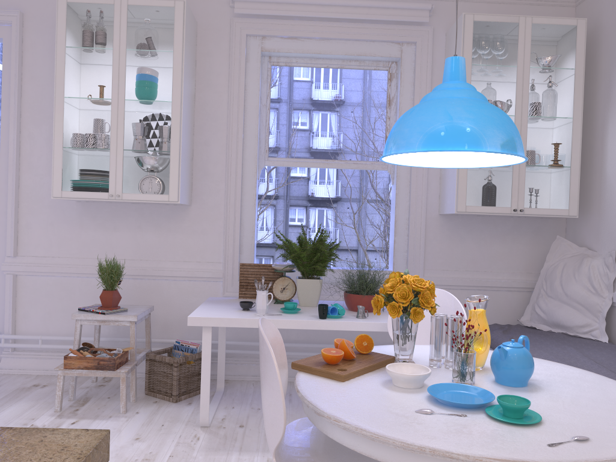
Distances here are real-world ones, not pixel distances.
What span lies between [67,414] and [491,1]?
12.8ft

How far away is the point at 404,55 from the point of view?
12.8ft

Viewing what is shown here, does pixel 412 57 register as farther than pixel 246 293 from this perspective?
Yes

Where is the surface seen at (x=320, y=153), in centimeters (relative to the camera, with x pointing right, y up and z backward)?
(10, 58, -401)

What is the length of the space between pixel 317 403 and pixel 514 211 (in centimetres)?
246

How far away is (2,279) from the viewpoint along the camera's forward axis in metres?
3.86

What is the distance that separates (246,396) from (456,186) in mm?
1938

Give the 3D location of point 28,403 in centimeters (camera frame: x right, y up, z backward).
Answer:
(-167, -103, -319)

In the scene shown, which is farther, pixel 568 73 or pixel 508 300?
pixel 508 300

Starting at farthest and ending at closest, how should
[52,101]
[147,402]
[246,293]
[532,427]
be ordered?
[52,101], [246,293], [147,402], [532,427]

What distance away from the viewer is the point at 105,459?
746mm

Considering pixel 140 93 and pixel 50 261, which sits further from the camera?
pixel 50 261

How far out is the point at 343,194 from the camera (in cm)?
722

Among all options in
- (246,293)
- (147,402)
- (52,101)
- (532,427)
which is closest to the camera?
(532,427)

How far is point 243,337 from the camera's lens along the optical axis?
3871 millimetres

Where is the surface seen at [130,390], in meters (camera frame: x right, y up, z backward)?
(-1.09, -0.98, -3.27)

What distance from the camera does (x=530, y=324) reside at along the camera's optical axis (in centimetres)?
367

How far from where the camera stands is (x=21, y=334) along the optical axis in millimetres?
3827

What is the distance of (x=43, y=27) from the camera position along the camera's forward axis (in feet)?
12.4

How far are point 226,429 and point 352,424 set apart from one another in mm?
1732

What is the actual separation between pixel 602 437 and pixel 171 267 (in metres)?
3.04

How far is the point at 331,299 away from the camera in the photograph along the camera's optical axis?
3.88m

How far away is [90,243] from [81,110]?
3.15ft
